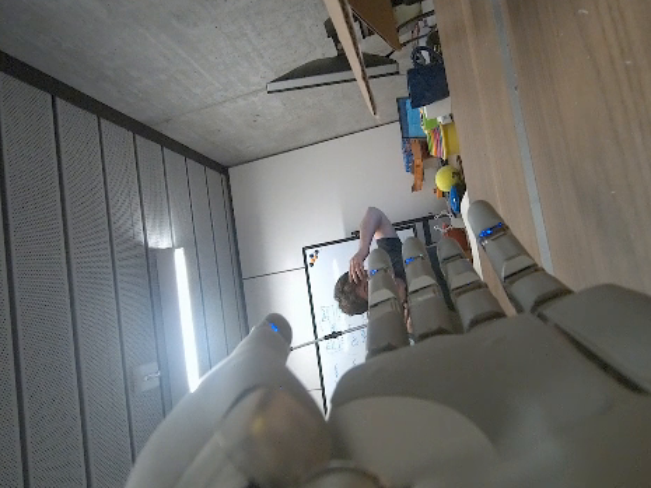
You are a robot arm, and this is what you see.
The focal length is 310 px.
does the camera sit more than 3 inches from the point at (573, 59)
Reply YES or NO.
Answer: YES
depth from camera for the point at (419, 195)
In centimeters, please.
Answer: Around 222 centimeters
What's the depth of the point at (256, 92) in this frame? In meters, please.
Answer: Around 1.80 meters
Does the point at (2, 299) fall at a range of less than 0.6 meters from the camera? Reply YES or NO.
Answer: NO
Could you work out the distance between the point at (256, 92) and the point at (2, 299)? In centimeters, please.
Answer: Around 137 centimeters
